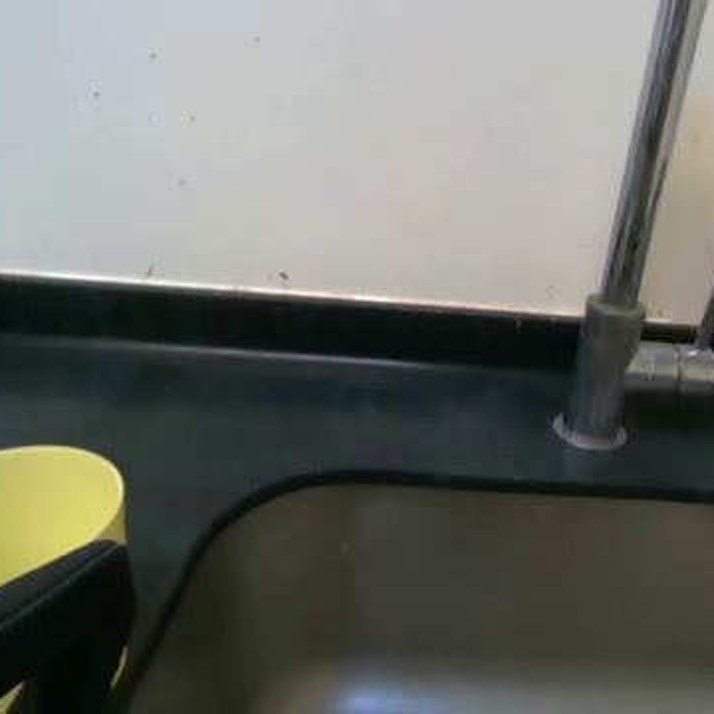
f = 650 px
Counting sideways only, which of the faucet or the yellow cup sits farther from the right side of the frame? the yellow cup
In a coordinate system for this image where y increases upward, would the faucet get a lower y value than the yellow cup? no
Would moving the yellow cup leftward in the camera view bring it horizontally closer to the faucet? no
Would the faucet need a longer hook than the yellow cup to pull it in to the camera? yes
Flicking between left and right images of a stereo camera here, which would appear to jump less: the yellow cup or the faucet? the faucet
